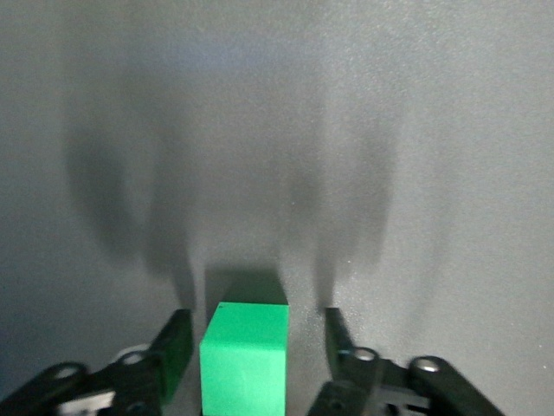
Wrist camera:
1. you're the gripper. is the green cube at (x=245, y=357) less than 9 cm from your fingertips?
yes
